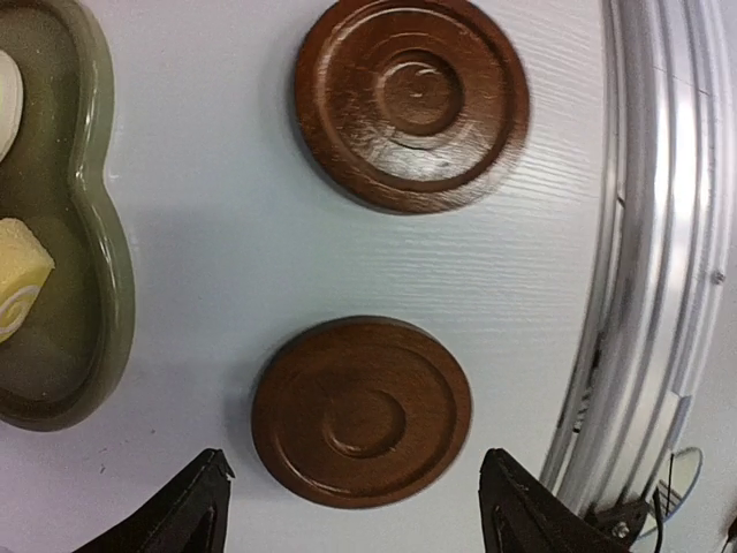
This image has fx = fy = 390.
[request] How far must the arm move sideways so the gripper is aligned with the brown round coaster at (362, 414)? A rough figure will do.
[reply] right 2 mm
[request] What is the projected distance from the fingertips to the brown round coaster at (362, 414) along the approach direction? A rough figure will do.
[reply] roughly 78 mm
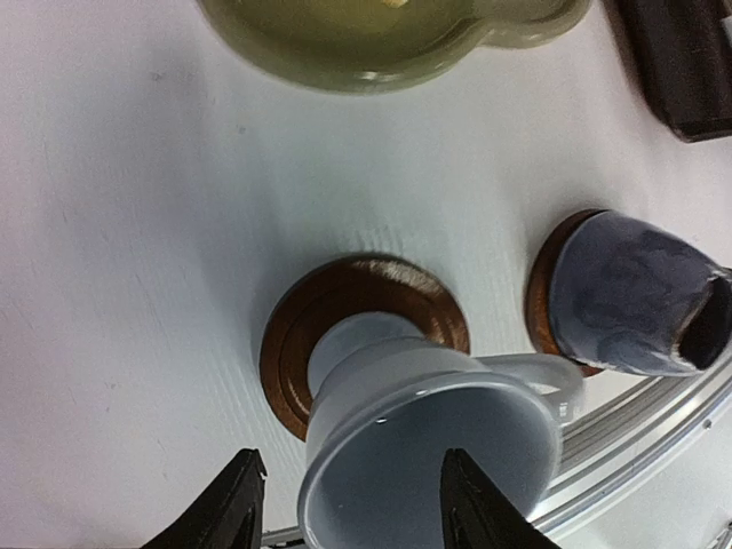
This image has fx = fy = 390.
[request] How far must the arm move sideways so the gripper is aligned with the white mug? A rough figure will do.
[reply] right 7 mm
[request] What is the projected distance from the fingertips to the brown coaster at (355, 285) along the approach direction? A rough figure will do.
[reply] roughly 101 mm
